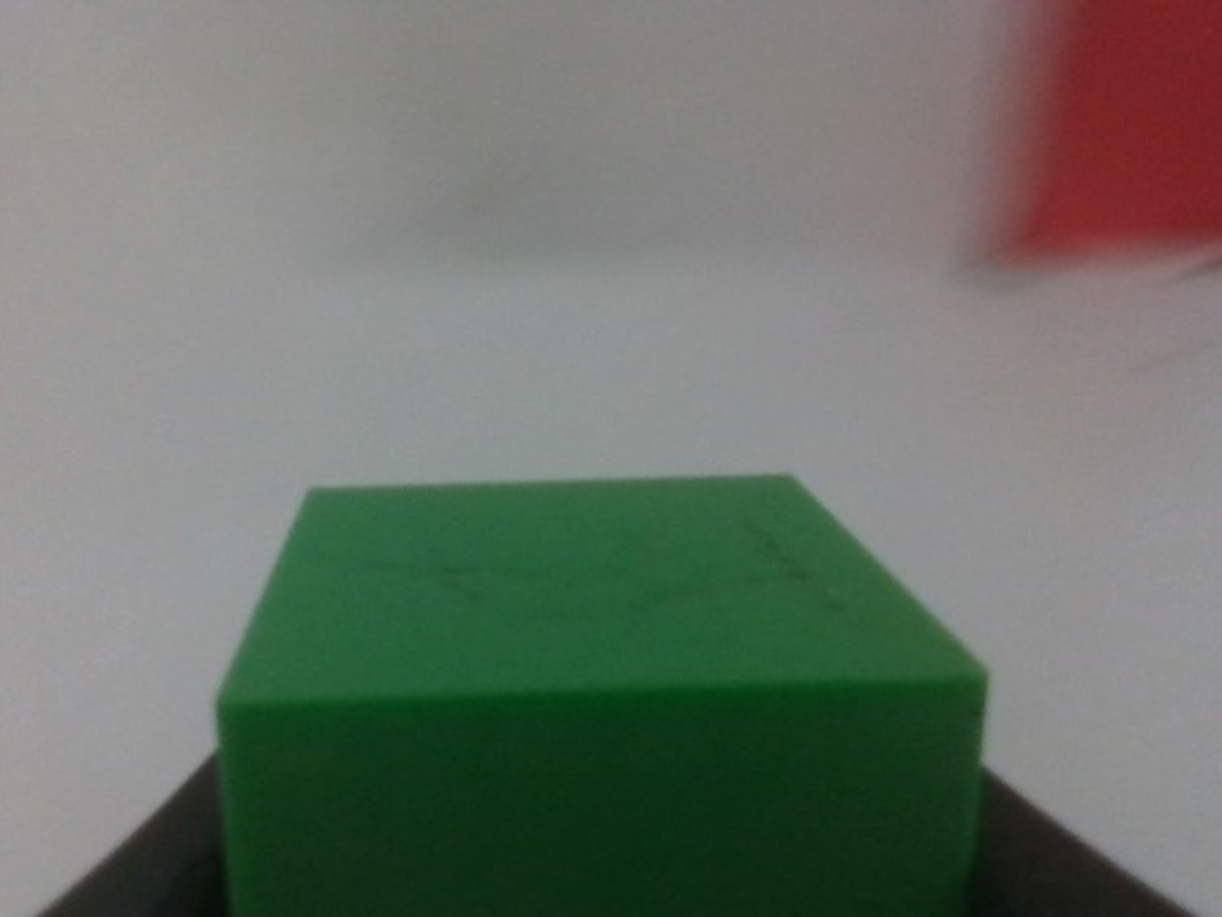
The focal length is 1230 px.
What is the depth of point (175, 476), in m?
0.201
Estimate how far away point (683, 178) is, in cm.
20.3
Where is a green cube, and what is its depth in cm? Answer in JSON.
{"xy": [604, 705], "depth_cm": 9.0}
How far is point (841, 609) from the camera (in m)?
0.113
